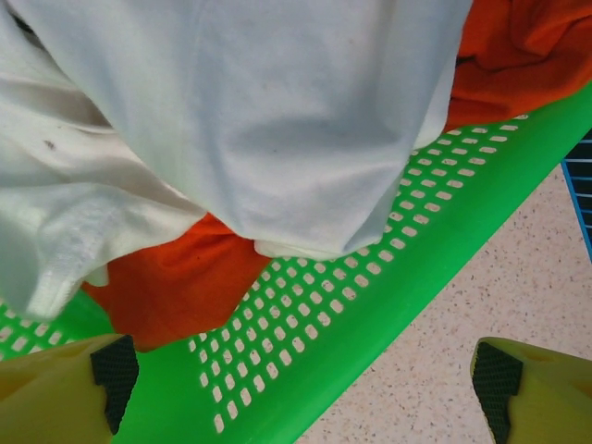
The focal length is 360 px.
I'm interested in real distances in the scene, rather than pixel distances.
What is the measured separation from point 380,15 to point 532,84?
0.078m

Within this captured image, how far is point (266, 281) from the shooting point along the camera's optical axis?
0.168 metres

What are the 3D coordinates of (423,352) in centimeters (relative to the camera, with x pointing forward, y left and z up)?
(28.0, -9.9, -10.3)

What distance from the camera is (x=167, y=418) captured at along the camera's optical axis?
0.151 meters

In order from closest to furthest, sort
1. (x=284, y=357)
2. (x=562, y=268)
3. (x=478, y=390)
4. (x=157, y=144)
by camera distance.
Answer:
1. (x=478, y=390)
2. (x=157, y=144)
3. (x=284, y=357)
4. (x=562, y=268)

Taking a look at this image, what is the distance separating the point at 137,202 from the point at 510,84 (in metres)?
0.159

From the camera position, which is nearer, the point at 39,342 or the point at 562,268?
the point at 39,342

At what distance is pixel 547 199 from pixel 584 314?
0.446 ft

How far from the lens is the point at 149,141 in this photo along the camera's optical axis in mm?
114

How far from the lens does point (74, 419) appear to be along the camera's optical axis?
7.1cm

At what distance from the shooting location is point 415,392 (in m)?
0.286

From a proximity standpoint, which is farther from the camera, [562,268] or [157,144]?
[562,268]

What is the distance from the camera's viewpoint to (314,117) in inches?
4.56

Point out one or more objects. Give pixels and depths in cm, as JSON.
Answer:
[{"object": "white t-shirt", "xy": [259, 120], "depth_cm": 11.3}]

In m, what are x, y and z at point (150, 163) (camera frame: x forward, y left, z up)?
(0.120, 0.049, 0.019)

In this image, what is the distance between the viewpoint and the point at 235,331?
162 mm

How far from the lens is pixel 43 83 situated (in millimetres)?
113

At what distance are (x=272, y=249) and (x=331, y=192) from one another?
0.050m
